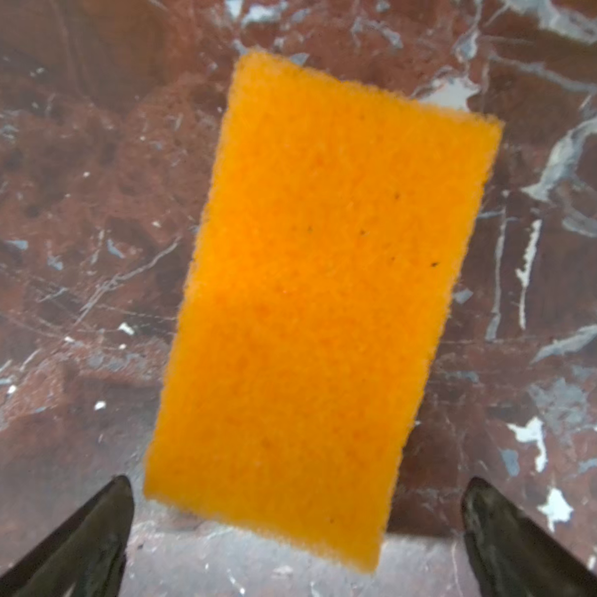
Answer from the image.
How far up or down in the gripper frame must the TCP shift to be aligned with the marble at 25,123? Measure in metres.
0.087 m up
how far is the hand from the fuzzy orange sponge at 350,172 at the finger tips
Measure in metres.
0.084 m
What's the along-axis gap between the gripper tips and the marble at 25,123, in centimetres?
5.9 cm
